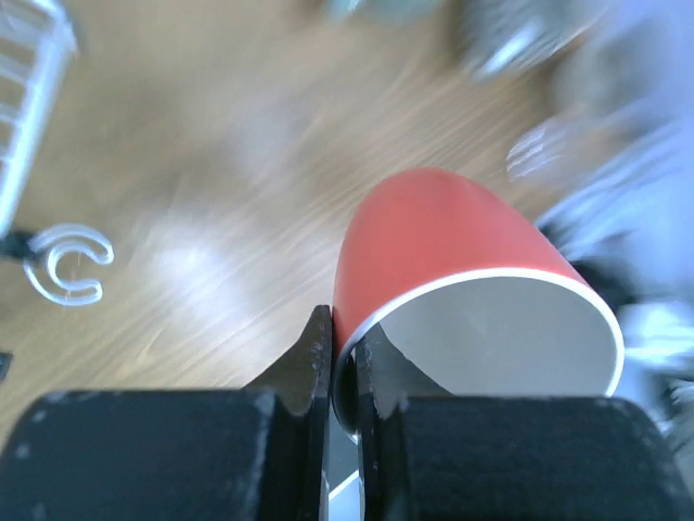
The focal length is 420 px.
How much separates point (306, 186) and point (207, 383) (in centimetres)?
20.5

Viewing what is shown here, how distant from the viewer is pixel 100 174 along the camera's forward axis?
0.316 meters

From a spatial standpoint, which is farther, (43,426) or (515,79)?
(515,79)

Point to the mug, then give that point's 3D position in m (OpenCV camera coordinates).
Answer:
(434, 244), at (0.023, -0.005, 0.118)

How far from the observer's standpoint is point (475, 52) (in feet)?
1.348

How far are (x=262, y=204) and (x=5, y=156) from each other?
0.600ft

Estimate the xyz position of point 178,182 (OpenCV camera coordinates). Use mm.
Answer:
(-139, -65, 341)

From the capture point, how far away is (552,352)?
0.147m

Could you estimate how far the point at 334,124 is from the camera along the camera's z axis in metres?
0.389

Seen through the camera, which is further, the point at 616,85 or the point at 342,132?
the point at 616,85

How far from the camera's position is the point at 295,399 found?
2.80 inches

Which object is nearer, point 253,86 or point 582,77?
point 253,86

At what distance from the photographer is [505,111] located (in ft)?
1.556

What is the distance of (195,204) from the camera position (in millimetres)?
351

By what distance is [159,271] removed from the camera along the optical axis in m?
0.351

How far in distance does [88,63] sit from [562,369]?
13.71 inches

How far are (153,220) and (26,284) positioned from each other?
10.0 cm

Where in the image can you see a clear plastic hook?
(51, 261)

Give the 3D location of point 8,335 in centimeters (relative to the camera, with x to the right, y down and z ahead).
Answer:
(-25.6, 5.4, 31.4)
